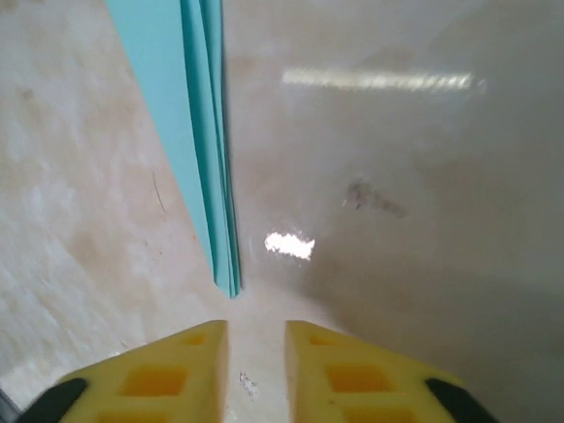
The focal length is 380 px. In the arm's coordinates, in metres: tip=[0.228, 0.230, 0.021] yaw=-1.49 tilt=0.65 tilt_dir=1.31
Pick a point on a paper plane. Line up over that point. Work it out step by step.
Paper plane: pixel (183, 102)
Spot straight below the gripper: (290, 310)
Error right in the image ≈ -0.035 m
Error up in the image ≈ 0.056 m
Image right, in the arm's axes = (cos(yaw), sin(yaw)) = (cos(-1.49), sin(-1.49)) = (0.081, -0.997)
Image up, in the arm's axes = (-sin(yaw), cos(yaw)) = (0.997, 0.081)
Move = error right × image right + error up × image up = -0.035 × (0.081, -0.997) + 0.056 × (0.997, 0.081) = (0.053, 0.039) m
Target = tip + move = (0.228, 0.230) + (0.053, 0.039) = (0.281, 0.269) m
Distance to move = √(0.053² + 0.039²) = 0.066 m
Lined up before moving (within 0.02 m)? 0.066 ≥ 0.02, so no
